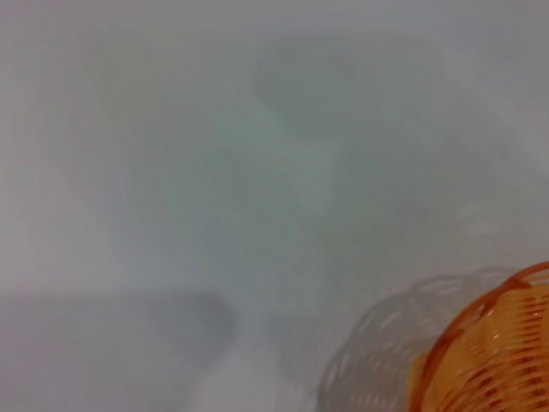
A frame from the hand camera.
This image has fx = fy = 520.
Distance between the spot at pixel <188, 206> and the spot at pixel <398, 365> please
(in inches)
4.4
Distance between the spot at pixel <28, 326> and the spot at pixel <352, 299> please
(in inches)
5.2
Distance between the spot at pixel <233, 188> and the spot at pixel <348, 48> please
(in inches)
4.1
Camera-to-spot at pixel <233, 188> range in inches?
9.4
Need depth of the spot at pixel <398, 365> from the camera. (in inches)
8.7
